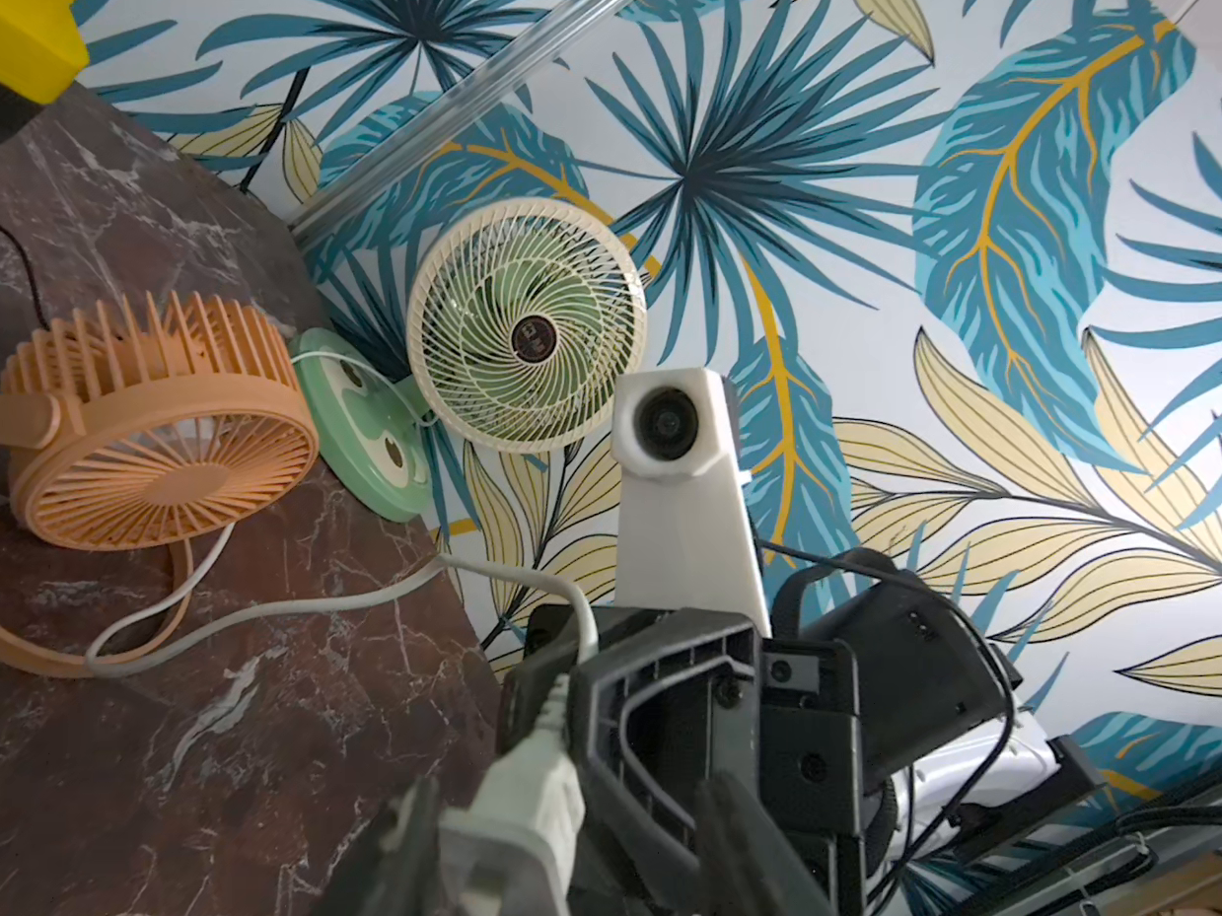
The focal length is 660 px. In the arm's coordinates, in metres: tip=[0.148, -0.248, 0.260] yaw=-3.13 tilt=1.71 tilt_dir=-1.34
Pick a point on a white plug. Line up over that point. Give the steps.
White plug: pixel (524, 843)
Going straight down, the gripper lands at: (521, 825)
Offset right in the picture ≈ 0.001 m
Offset up in the picture ≈ -0.002 m
Picture right, in the arm's axes = (cos(yaw), sin(yaw)) = (cos(-3.13), sin(-3.13)) = (-1.000, -0.012)
Picture up, in the arm's axes = (-sin(yaw), cos(yaw)) = (0.012, -1.000)
Move = offset right * picture right + offset up * picture up = 0.001 * (-1.000, -0.012) + (-0.002) * (0.012, -1.000) = (-0.001, 0.002) m
New position = tip + move = (0.148, -0.248) + (-0.001, 0.002) = (0.147, -0.246) m
Length of the move = sqrt((-0.001)^2 + 0.002^2) = 0.002 m
Already lined up (within 0.02 m)? 0.002 < 0.02, so yes
